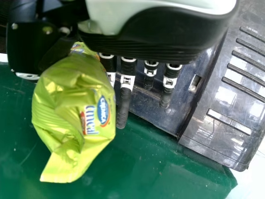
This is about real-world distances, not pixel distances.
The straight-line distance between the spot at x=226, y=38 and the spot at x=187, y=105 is 10.7 cm.
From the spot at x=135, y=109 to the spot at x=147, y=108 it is 2.0 cm.
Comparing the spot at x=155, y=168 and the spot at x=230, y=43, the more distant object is the spot at x=230, y=43.
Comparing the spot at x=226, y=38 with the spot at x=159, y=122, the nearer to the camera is the spot at x=226, y=38.
